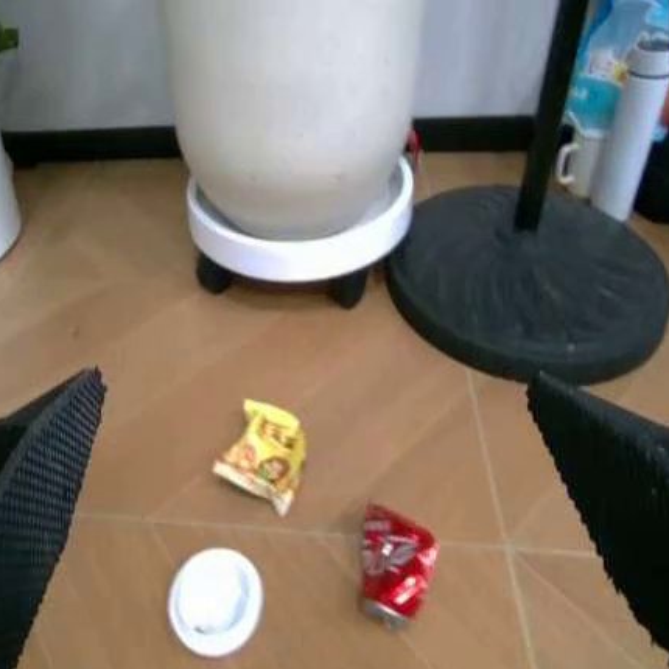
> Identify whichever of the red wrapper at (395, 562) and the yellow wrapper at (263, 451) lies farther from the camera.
The yellow wrapper.
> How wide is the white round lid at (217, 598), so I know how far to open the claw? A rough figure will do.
10 centimeters.
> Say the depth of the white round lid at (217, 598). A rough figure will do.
51 centimeters.
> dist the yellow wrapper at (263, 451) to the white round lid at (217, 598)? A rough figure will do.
15 centimeters.
